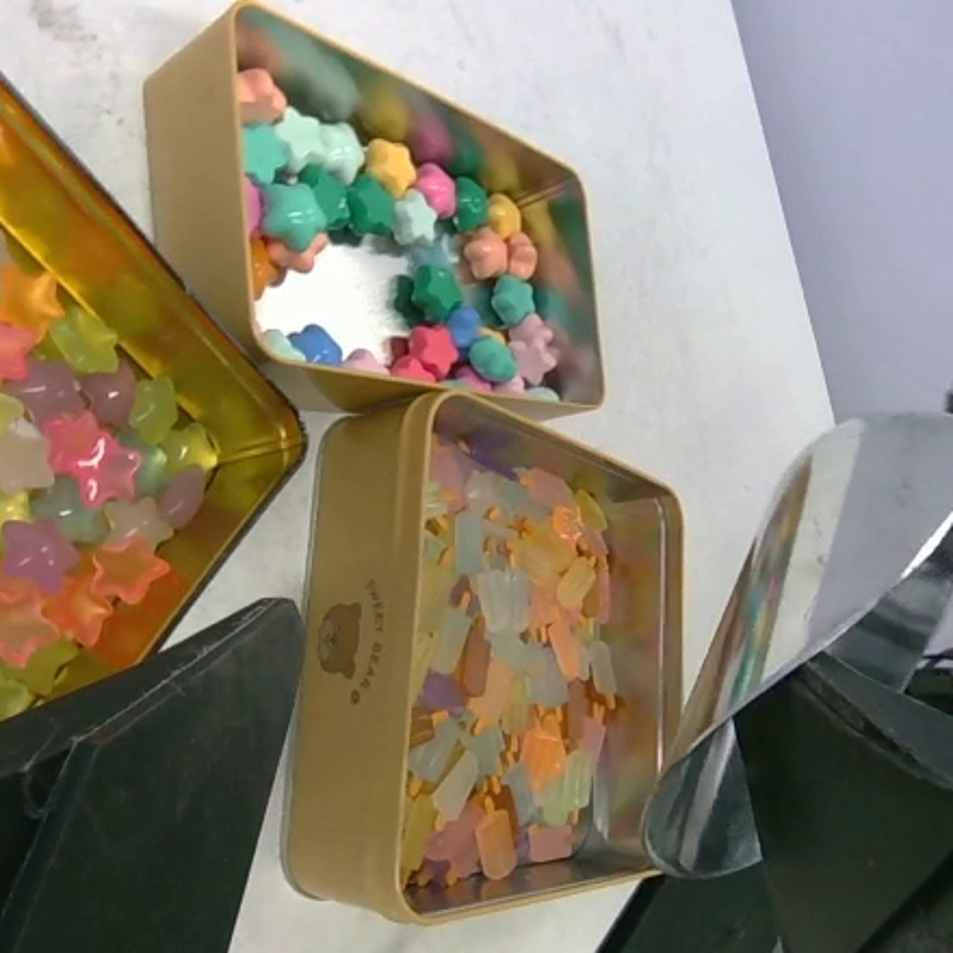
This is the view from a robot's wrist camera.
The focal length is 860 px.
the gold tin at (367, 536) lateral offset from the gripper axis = Left: 6 centimeters
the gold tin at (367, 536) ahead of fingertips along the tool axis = 11 centimeters
